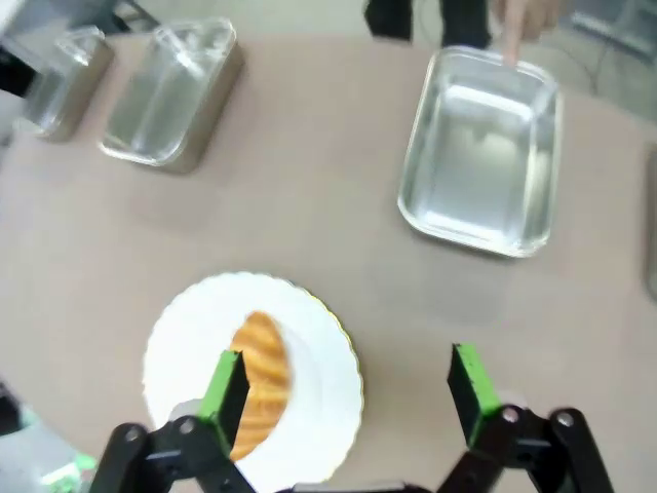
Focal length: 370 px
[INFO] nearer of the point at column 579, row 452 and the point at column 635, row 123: The point at column 579, row 452
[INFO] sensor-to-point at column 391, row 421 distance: 0.307 metres
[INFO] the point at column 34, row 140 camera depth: 0.464 metres
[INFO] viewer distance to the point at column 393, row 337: 0.320 metres
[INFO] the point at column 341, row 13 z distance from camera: 1.456 metres
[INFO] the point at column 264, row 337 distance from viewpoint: 0.314 metres
